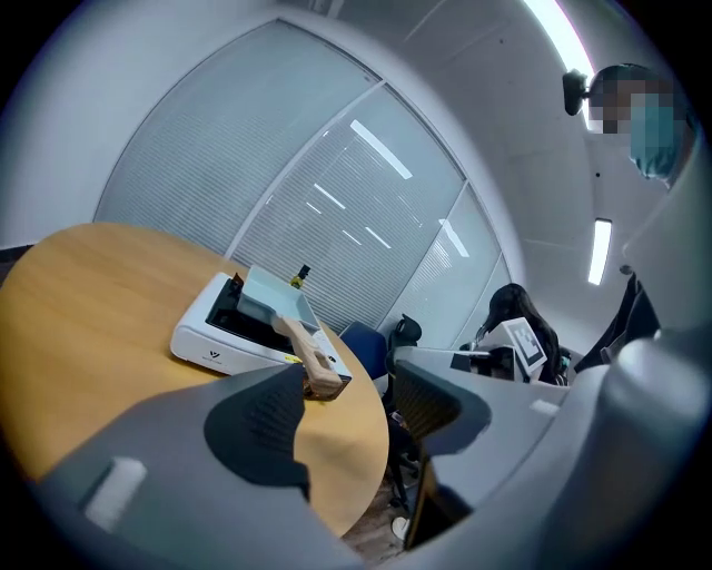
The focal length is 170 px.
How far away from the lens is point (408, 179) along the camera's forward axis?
3.499ft

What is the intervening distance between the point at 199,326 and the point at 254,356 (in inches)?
3.55

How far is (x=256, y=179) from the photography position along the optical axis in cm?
74.8

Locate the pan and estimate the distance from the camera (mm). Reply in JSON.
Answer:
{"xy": [267, 298], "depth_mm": 372}

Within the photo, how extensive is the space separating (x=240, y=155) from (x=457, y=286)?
1984 mm

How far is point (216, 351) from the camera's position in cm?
18.9

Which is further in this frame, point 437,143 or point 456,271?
point 456,271

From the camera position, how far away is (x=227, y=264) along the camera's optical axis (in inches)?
25.91

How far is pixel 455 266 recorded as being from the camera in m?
1.430

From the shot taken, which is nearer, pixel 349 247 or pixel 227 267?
pixel 227 267

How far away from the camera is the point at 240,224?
30.69 inches

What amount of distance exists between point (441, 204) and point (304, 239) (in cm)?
111.0

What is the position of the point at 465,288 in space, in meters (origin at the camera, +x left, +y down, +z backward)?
(-1.170, 0.060, -1.578)

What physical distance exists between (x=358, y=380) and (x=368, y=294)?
0.696m

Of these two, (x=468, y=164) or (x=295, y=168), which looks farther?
(x=468, y=164)

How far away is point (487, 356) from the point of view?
5.26 inches

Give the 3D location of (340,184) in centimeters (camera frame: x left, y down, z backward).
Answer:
(8.1, -60.0, -92.8)

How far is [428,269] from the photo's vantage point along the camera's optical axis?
1.302m
